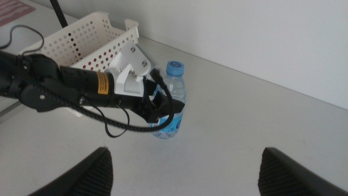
<question>Would moving the gripper 500 mm in its pointing direction leave it still before the bottle @ (x=177, y=93)?
[a] No
[b] Yes</question>
<answer>a</answer>
<question>gripper axis vs the bottle @ (x=177, y=93): inside 30 mm?
[a] Yes
[b] No</question>
<answer>b</answer>
